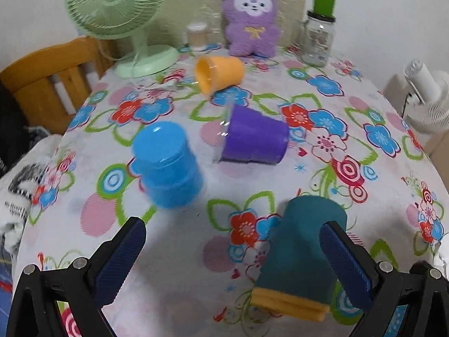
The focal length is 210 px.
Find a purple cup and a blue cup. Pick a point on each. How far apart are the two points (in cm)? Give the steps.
Purple cup: pixel (249, 135), depth: about 22.1 cm
Blue cup: pixel (165, 161), depth: about 17.3 cm
Gap in the image plane: about 8.0 cm
Depth gap = 22.1 - 17.3 = 4.8 cm
Distance = sqrt(gap in the image plane^2 + depth gap^2) = sqrt(8.0^2 + 4.8^2) = 9.3 cm
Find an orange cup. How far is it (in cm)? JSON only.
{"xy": [216, 74], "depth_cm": 32.4}
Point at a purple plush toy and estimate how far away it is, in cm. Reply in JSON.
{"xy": [250, 11], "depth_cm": 40.9}
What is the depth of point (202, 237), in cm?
20.6
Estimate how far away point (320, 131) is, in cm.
31.2
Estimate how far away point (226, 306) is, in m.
0.161
